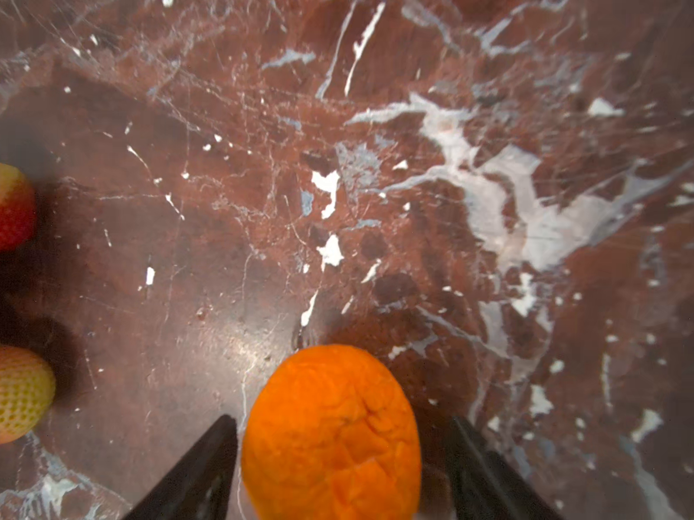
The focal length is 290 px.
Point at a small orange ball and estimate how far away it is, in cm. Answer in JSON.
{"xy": [329, 446], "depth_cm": 7.2}
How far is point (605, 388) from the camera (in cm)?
9.0
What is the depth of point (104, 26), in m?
0.137
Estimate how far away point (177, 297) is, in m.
0.127
